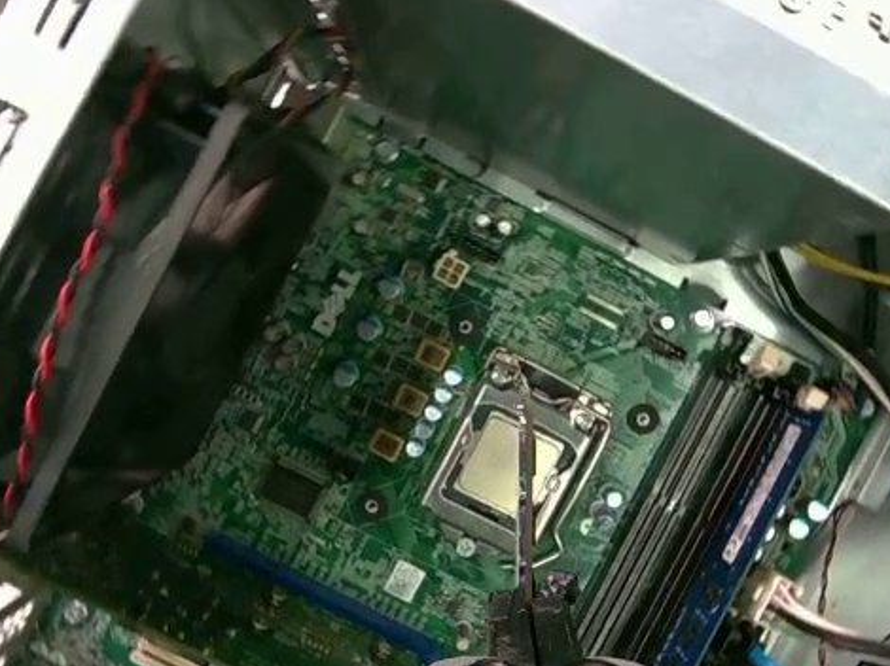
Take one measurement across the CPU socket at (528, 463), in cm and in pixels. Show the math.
Actual span: about 4.9 cm
Edge pixels: (459, 429), (578, 488)
Span in pixels = sqrt((578 - 459)^2 + (488 - 429)^2) = 133 px
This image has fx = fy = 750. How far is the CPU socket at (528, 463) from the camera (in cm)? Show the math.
Distance = focal length * actual span / span in pixels = 750 * 4.9 / 133 = 27.6 cm
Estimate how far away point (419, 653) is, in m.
0.272
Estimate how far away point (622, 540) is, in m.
0.282
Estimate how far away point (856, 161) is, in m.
0.139
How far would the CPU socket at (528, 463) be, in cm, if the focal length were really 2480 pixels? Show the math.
Distance = focal length * actual span / span in pixels = 2480 * 4.9 / 133 = 91.4 cm
